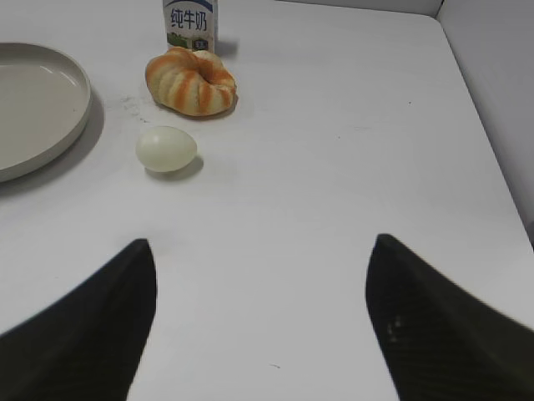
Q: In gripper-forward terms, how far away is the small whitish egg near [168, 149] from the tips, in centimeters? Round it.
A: 28
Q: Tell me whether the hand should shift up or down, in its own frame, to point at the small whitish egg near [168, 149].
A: down
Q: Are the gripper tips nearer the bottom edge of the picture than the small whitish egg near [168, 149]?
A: yes
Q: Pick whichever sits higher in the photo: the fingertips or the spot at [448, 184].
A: the spot at [448, 184]
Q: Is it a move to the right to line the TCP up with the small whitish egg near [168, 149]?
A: no
